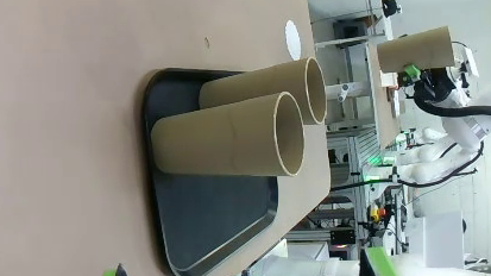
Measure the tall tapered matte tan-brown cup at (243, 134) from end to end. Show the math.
Actual span ≈ 17.0 cm
Edges: (151, 134), (303, 134)
Span in pixels = 303 - 151 = 152 px
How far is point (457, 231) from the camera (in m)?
2.38
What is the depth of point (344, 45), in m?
4.51
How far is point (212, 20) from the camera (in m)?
0.65
